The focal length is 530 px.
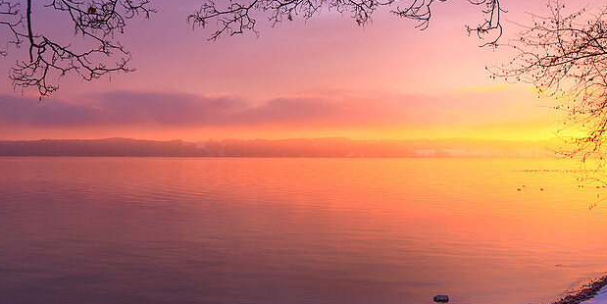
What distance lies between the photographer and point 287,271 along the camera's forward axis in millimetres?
25789

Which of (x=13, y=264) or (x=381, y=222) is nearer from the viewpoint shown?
(x=13, y=264)

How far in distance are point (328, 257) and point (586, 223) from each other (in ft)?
74.5

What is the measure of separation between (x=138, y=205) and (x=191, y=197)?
10.4 metres

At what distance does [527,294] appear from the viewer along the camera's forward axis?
1949 centimetres

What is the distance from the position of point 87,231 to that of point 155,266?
46.6 ft

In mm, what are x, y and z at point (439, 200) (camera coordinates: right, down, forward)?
(15987, 5660, 61173)

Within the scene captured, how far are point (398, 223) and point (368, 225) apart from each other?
2543 mm

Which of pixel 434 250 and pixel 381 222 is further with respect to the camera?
pixel 381 222

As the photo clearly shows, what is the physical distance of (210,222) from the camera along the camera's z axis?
44.3 meters

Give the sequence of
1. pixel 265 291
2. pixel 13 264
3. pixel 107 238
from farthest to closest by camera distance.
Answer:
pixel 107 238
pixel 13 264
pixel 265 291

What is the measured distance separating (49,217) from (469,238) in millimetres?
35719

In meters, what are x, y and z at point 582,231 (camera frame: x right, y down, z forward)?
(18.93, 5.41, 34.83)

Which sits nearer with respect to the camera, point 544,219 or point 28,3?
point 28,3

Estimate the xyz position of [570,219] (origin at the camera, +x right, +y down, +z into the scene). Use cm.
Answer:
(2174, 548, 4197)

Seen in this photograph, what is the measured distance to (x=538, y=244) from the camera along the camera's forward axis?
30.8 m

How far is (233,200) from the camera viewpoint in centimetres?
6324

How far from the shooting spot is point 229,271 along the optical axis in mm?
26151

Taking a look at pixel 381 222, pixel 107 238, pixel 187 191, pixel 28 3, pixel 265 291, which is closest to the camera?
pixel 28 3

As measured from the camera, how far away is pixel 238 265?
2743 centimetres

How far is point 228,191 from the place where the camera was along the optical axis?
77.4m

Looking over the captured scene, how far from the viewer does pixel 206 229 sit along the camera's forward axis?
3997 cm

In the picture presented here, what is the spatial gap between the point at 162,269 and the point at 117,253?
5.49m
